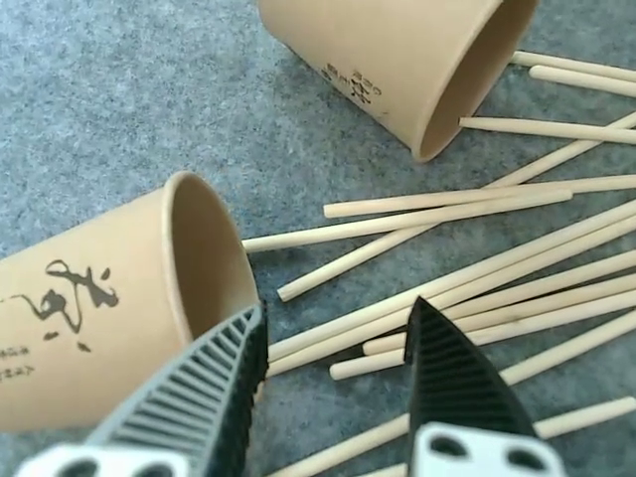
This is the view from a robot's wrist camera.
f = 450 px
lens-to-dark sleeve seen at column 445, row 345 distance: no dark sleeve in this image
